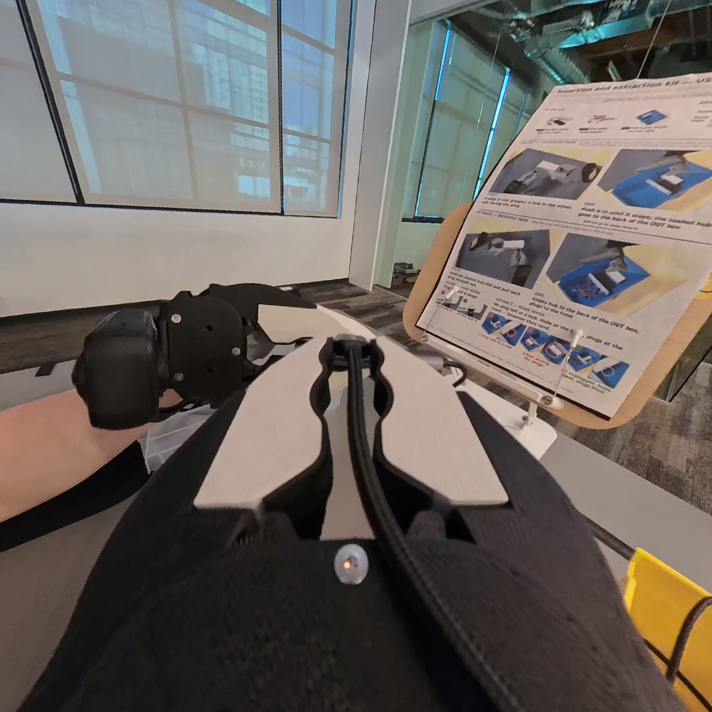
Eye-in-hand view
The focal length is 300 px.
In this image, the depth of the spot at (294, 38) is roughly 2.492 m.
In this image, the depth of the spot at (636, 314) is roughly 0.333 m.
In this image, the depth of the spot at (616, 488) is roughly 0.439 m.
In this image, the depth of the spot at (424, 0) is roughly 2.506 m.
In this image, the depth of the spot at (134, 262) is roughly 2.342 m.
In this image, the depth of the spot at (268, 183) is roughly 2.831 m.
